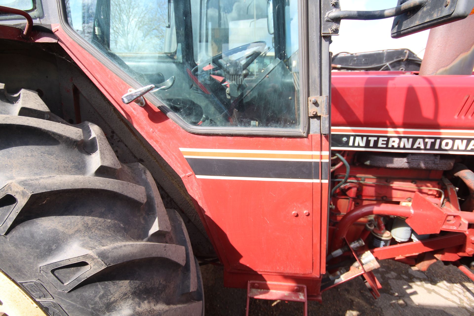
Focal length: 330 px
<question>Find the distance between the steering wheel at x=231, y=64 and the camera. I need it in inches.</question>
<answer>61.4 in</answer>
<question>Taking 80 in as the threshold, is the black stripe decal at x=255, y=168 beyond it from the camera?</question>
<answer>Nope</answer>
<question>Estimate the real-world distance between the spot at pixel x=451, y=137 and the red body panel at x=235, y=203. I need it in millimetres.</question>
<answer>1299 mm</answer>
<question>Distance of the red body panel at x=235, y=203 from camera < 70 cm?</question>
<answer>Nope</answer>
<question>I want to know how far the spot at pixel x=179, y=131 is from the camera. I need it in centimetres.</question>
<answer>151.0 cm</answer>
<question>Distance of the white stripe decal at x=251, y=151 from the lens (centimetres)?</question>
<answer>148.8 cm</answer>
